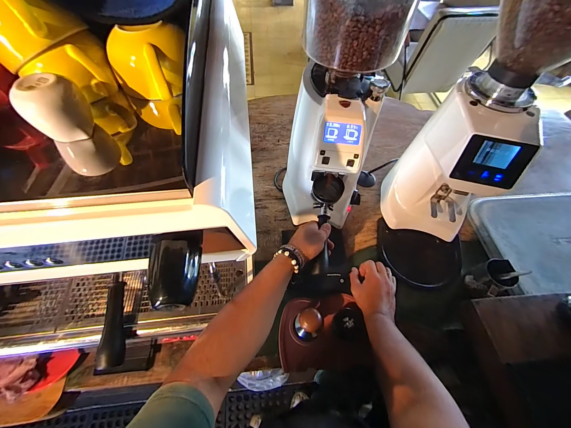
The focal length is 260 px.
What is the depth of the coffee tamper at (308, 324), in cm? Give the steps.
Opposite edges: (308, 308), (308, 341)
Physical size ≈ 7.1 cm
Size in the image = 341 - 308 = 33 px
Depth = focal length × physical size / size in the image = 260 × 7.1 / 33 = 55.9 cm
